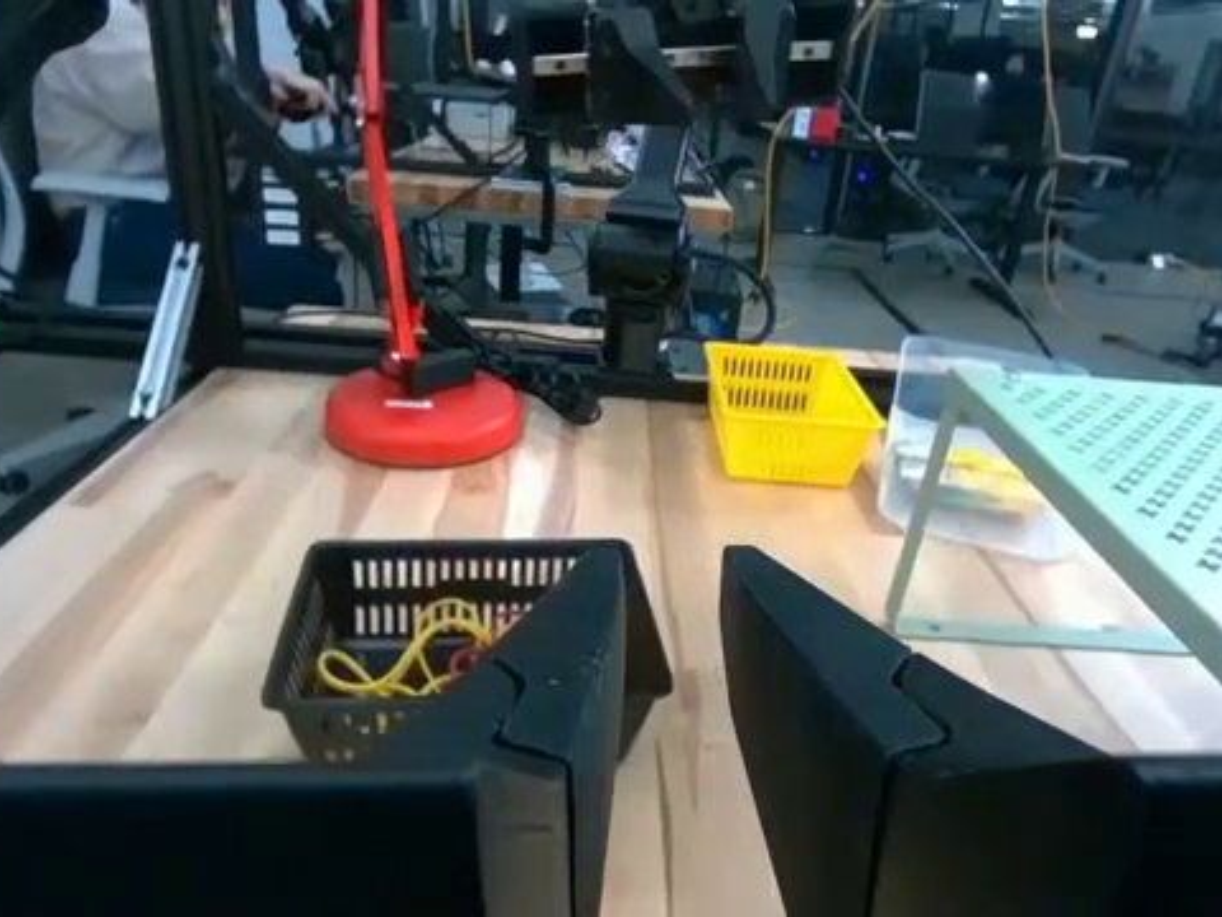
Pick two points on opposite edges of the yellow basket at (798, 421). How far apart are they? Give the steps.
Actual size ~ 11.9 cm
Opposite edges: (712, 409), (882, 421)
Size in pixels = sqrt((882 - 712)**2 + (421 - 409)**2) = 170 px
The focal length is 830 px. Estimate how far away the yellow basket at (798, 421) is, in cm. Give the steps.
Depth = focal length * actual size / size in pixels = 830 * 11.9 / 170 = 58.1 cm
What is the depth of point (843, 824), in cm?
6.9
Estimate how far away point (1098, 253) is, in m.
4.072
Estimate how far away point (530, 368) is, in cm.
68.6
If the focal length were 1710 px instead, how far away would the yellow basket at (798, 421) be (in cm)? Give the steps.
Depth = focal length * actual size / size in pixels = 1710 * 11.9 / 170 = 119.7 cm
